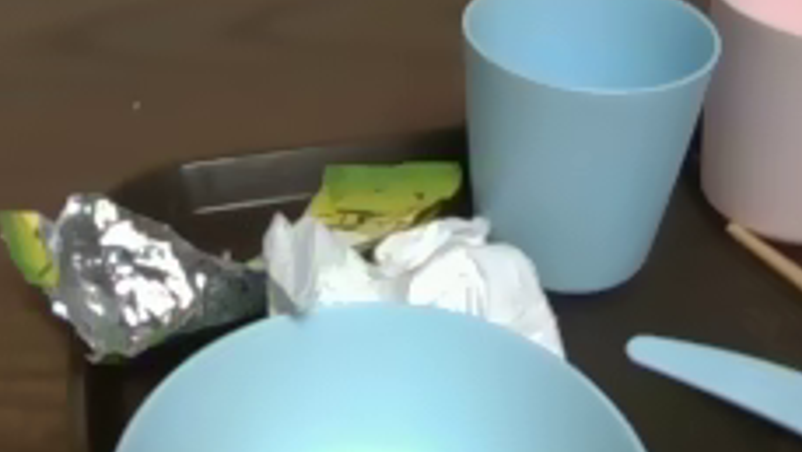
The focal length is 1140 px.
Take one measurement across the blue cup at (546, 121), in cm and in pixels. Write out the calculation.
Actual size ≈ 6.5 cm
Endpoints: (467, 96), (681, 164)
Size in the image = √((681 − 467)² + (164 − 96)²) = 225 px
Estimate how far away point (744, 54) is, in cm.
35.1
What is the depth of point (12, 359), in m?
0.344
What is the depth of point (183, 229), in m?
0.392
